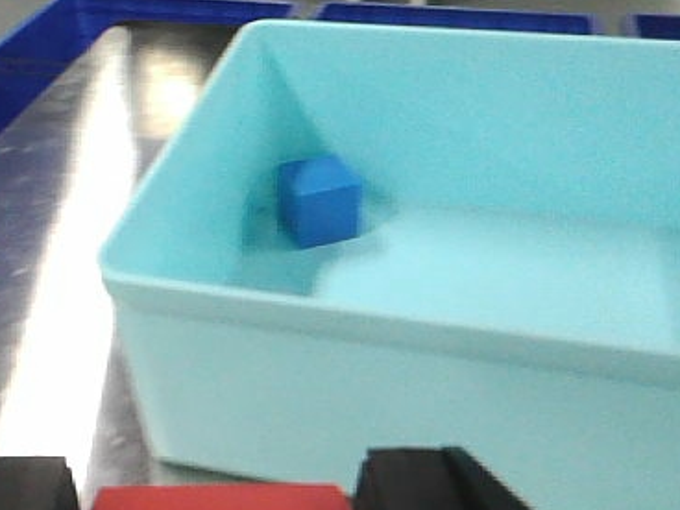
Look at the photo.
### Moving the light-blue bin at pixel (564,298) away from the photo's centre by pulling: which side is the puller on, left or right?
right

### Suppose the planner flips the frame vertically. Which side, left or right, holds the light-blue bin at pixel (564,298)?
right

